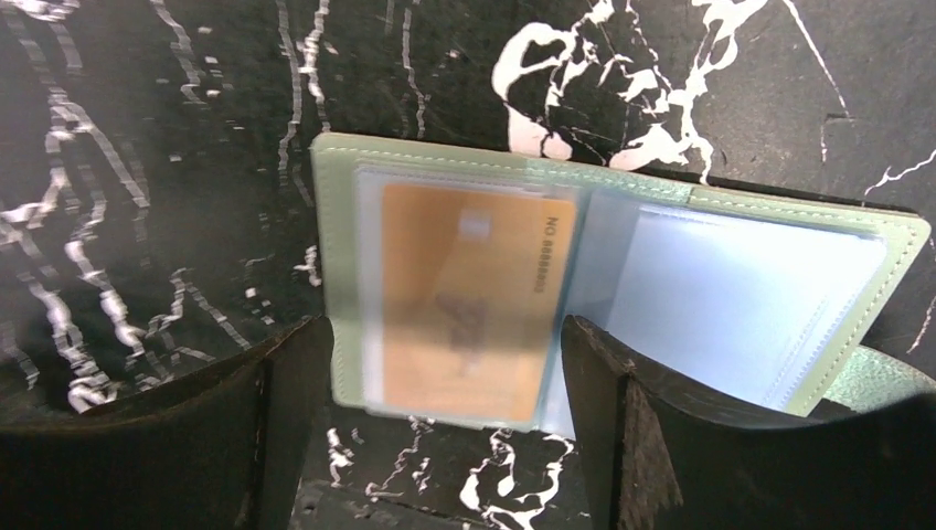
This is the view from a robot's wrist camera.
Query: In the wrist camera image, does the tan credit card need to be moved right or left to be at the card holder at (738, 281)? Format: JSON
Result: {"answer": "right"}
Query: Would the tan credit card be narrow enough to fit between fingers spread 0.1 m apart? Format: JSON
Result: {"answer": true}
